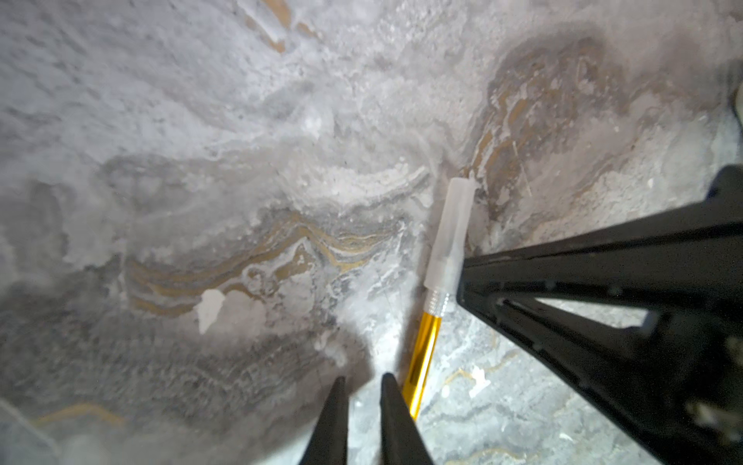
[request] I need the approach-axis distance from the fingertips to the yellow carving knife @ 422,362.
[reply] 0.4in
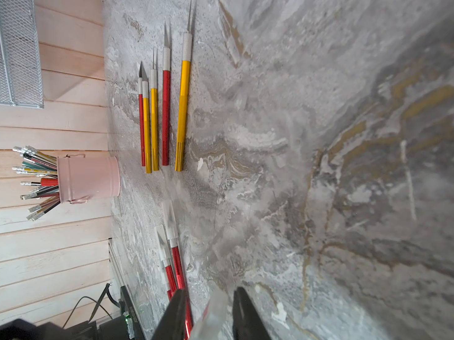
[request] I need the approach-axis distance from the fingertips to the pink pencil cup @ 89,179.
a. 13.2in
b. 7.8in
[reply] a
